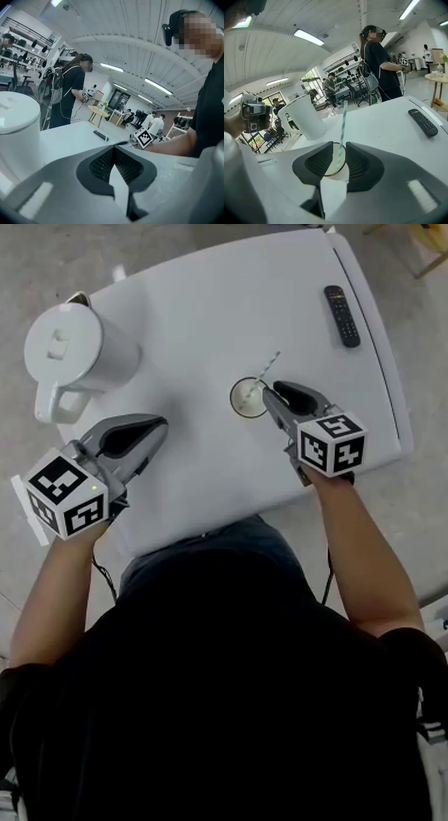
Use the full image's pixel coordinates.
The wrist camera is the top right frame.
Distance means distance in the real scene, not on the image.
What's the as-the-crow-flies distance from the spot at (294, 57) to the spot at (334, 108)?

Roughly 294 cm.

What's the depth of the spot at (280, 97) in this frame?

I'd say 412 cm.

Camera-to-spot at (334, 108) range?

The camera is 338 cm from the spot at (334, 108).

Identify whichever of the spot at (393, 134) and the spot at (373, 74) lies farther from the camera.

I'd go with the spot at (373, 74).

Verify: the spot at (316, 71) has smaller depth from the camera than the spot at (294, 57). True or false?

False

The spot at (315, 137): more than 50 cm from the lens or not? True or false?

False

